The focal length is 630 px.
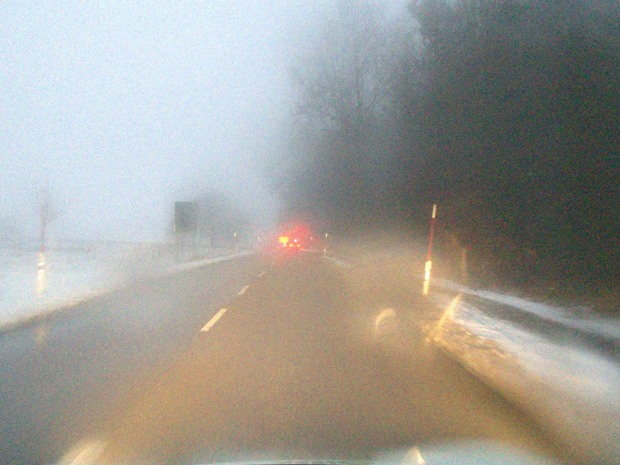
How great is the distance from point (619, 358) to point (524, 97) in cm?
691

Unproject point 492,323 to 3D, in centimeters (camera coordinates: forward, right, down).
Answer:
(1143, 330, 157)

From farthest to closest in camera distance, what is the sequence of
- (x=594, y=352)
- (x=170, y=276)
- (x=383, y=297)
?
(x=170, y=276)
(x=383, y=297)
(x=594, y=352)

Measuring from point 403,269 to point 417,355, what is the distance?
279 inches

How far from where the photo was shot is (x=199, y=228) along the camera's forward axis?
1622 inches

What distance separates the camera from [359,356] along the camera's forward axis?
7974mm

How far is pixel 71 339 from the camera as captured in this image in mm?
8994

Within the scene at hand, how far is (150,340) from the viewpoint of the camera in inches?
351

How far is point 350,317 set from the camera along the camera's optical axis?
12016 millimetres

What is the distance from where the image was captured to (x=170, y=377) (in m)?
6.74

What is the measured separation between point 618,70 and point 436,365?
7.05 metres

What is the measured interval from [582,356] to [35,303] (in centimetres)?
1009

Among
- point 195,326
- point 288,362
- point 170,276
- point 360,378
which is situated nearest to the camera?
point 360,378

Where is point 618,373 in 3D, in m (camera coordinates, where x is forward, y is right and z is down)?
(7.53, 3.65, 1.59)

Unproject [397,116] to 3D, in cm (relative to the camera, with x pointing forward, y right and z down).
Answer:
(2913, 405, -513)

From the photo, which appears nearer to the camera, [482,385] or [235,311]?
[482,385]

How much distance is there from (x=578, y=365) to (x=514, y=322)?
16.6ft

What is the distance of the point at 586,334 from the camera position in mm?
10997

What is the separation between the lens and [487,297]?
58.2 feet

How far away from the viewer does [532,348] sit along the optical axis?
27.8ft

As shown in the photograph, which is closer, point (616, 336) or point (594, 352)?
point (594, 352)

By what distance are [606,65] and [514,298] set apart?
8.29 metres
